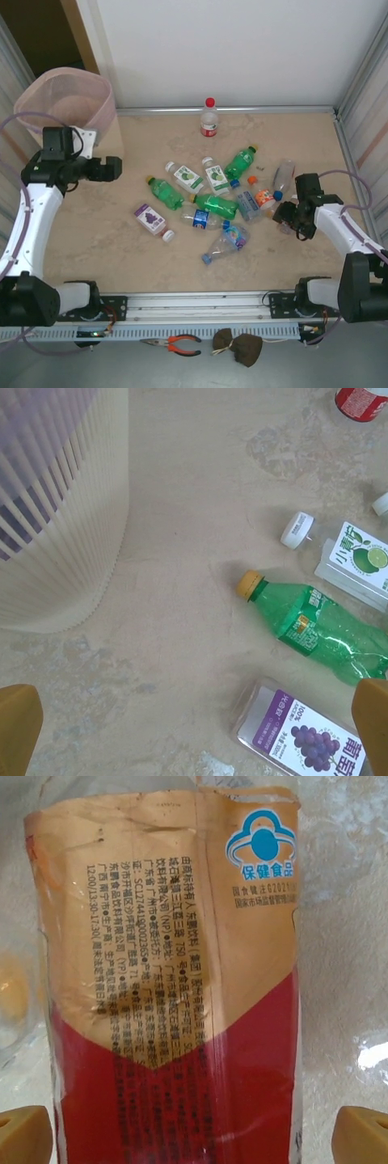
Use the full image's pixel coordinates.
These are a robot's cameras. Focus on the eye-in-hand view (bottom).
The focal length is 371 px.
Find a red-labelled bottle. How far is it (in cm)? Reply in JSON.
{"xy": [173, 1002], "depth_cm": 6.4}
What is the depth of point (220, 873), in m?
0.064
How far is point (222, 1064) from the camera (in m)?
0.065
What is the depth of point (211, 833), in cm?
6.3
